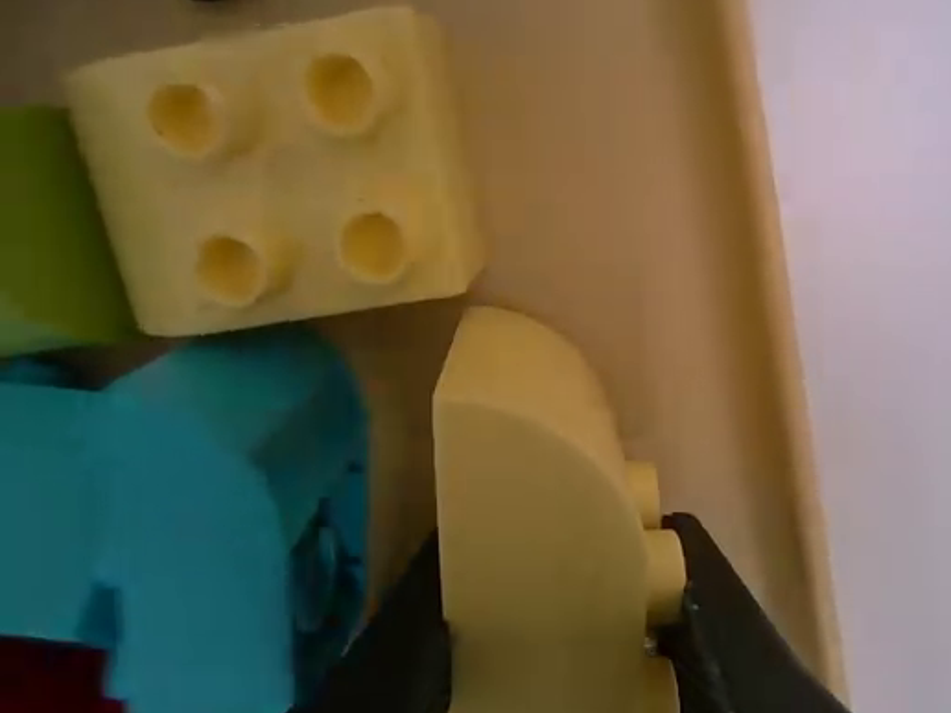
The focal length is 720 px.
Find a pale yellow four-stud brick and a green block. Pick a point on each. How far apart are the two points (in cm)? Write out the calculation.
Pale yellow four-stud brick: pixel (288, 179), depth ≈ 7.8 cm
Green block: pixel (30, 229), depth ≈ 8.0 cm
Offset in the image plane ≈ 3.1 cm
Depth offset = 8.0 − 7.8 = 0.2 cm
Distance = √(offset in the image plane² + depth offset²) = √(3.1² + 0.2²) = 3.1 cm
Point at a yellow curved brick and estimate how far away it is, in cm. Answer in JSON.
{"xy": [526, 492], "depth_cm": 7.0}
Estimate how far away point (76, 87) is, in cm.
8.0
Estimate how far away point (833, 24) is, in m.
0.095
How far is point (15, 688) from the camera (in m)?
0.097
